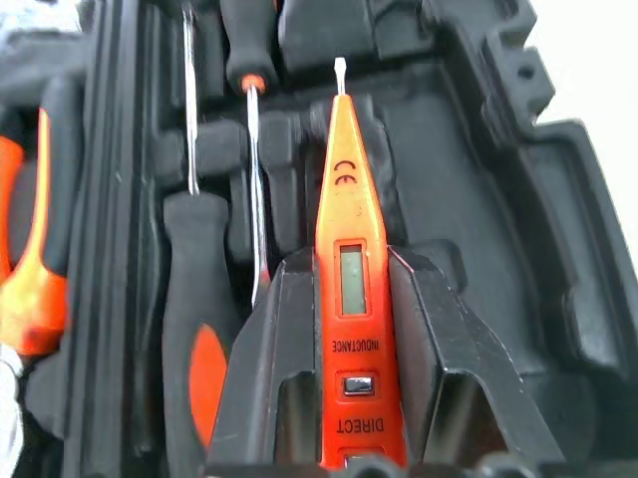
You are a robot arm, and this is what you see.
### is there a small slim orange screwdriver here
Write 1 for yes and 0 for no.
1

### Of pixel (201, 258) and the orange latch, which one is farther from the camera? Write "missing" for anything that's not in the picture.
missing

